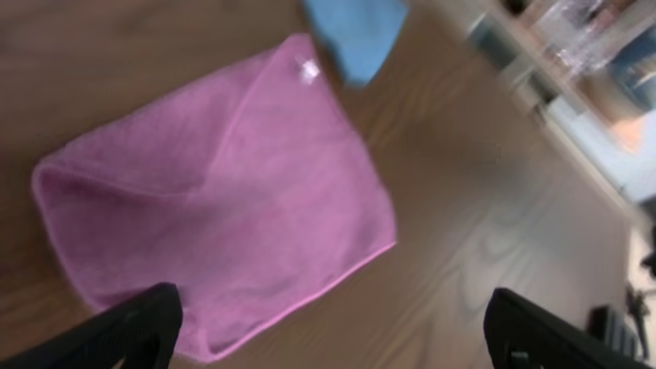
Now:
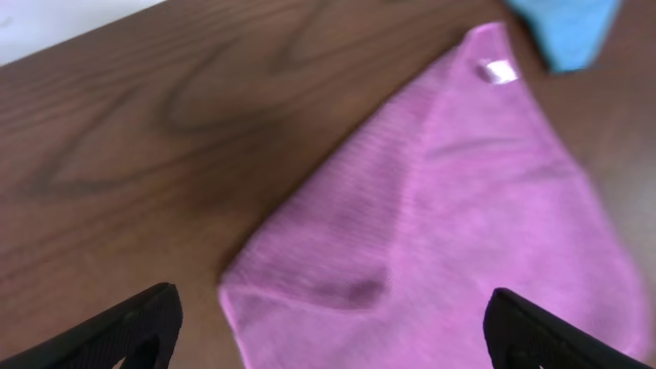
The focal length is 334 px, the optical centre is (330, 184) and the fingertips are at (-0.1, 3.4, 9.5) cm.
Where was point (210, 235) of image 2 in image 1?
[30, 132]
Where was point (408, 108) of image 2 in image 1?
[236, 76]
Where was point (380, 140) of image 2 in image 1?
[211, 92]
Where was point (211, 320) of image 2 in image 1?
[18, 204]
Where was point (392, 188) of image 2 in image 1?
[215, 126]
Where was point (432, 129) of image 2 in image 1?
[252, 94]
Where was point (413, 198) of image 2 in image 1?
[232, 136]
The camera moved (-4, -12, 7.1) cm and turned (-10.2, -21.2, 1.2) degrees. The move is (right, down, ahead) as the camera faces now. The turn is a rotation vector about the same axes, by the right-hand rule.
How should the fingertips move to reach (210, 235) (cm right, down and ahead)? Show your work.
Same point in image 1: (30, 132)
Lens distortion: small
Without the rotation = (30, 132) rotated by (10.2, 21.2, -1.2) degrees = (196, 90)
Shift in y = 90 - 235 = -145 px
Pixels from centre = 90 - 184 = -94 px
Depth = (focal length * move down - pixels from centre * move ahead) / shift = (334 * (-12) - (-94) * 7.1) / (-145) = (-4008 - (-667.4)) / (-145) = -3340.6 / (-145) = 23.0 cm
Right of the camera = (x - centre x) * depth / focal length = (210 - 330) * 23.0 / 334 = -8.3 cm
Down from the camera = (y - centre y) * depth / focal length = (235 - 184) * 23.0 / 334 = 3.5 cm
Offset = (right, down, depth) - fingertips = (-8.3, 3.5, 23.0) - (-0.1, 3.4, 9.5) = (-8.2, 0.1, 13.5) cm
Would the fingertips close on that exact spot? no
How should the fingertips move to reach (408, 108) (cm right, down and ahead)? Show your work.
Same point in image 1: (236, 76)
Lens distortion: small
Without the rotation = (236, 76) rotated by (10.2, 21.2, -1.2) degrees = (357, 11)
Shift in y = 11 - 108 = -97 px
Pixels from centre = 11 - 184 = -173 px
Depth = (focal length * move down - pixels from centre * move ahead) / shift = (334 * (-12) - (-173) * 7.1) / (-97) = (-4008 - (-1228.3)) / (-97) = -2779.7 / (-97) = 28.7 cm
Right of the camera = (x - centre x) * depth / focal length = (408 - 330) * 28.7 / 334 = 6.7 cm
Down from the camera = (y - centre y) * depth / focal length = (108 - 184) * 28.7 / 334 = -6.5 cm
Offset = (right, down, depth) - fingertips = (6.7, -6.5, 28.7) - (-0.1, 3.4, 9.5) = (6.8, -9.9, 19.2) cm
Would the fingertips close on that exact spot? no
